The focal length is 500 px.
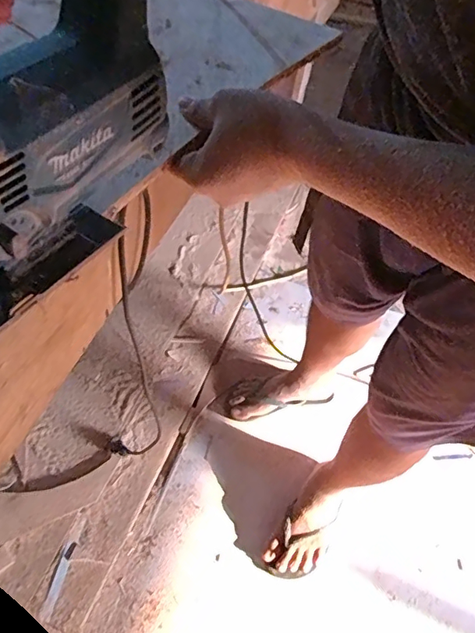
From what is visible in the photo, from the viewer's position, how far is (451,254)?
0.932 feet

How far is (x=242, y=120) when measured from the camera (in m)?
0.359

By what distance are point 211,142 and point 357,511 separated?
89.3 cm

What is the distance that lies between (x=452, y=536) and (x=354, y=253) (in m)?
0.738

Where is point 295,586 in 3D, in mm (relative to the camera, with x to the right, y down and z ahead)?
(111, 510, 937)

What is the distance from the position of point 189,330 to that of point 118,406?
10.71 inches

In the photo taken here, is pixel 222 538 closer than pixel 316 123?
No

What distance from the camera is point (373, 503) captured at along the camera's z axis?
1054 millimetres

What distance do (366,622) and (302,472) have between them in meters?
0.296

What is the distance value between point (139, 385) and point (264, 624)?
54.1 centimetres

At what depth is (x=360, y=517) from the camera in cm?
103.2

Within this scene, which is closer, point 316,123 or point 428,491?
point 316,123

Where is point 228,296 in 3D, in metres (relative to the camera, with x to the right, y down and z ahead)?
(-0.023, -0.053, 1.341)

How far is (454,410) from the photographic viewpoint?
0.533 meters

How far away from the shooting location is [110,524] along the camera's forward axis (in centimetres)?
96.5

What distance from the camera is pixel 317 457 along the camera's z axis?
3.645ft

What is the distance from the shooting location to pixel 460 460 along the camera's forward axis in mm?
1149

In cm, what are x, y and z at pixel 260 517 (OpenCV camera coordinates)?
(4.8, 41.1, 101.2)

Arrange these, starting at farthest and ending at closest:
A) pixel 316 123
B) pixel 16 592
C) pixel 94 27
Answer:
pixel 16 592 > pixel 316 123 > pixel 94 27

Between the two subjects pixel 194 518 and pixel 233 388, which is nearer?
pixel 194 518

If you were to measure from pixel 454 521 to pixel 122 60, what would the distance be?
1.105m

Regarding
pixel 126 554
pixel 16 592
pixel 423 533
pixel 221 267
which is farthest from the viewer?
pixel 221 267

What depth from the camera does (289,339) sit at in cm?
132.5
